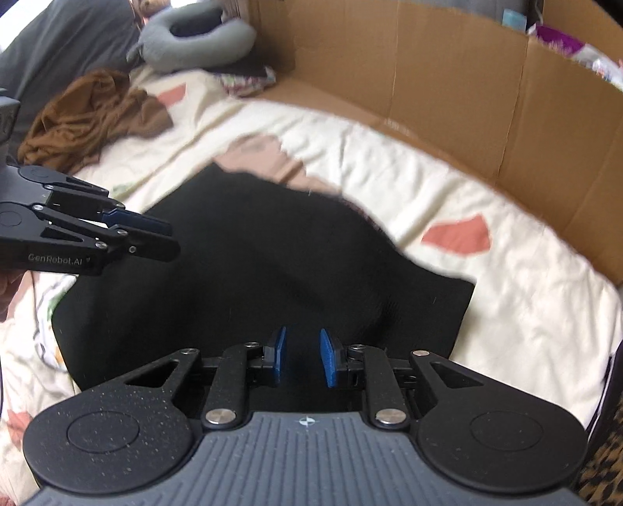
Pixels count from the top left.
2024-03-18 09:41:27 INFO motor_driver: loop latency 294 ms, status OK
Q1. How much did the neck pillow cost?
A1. The photo can't tell that.

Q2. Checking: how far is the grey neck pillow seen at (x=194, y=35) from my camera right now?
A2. roughly 45.2 centimeters

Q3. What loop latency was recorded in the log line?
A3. 294 ms

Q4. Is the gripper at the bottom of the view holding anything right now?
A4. No, its jaws are open and don't appear to be holding anything.

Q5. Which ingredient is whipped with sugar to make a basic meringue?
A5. Egg whites

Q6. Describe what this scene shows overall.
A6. A black piece of fabric is spread out on a cream sheet with pinkish patches, with robot grippers reaching in from the bottom and the left. A large cardboard box stands along the right side. A brown crumpled cloth and a grey neck pillow lie toward the back.

